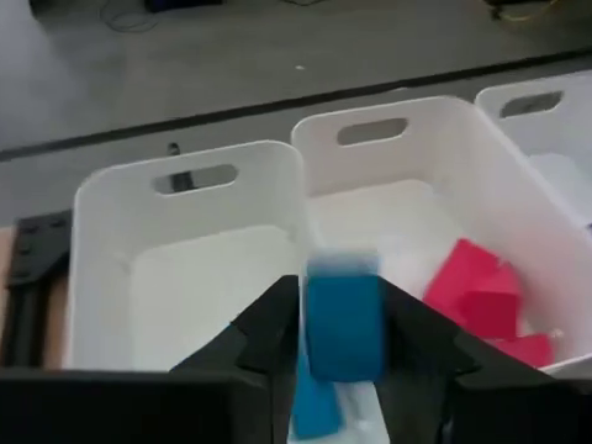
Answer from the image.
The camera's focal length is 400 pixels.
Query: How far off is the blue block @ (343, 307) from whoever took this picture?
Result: ~0.085 m.
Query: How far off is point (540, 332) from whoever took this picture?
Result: ~0.263 m.
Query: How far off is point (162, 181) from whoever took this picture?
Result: ~0.269 m.
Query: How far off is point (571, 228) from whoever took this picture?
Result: ~0.230 m.
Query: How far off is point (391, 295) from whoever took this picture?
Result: ~0.090 m.
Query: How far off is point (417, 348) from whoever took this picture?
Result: ~0.068 m.
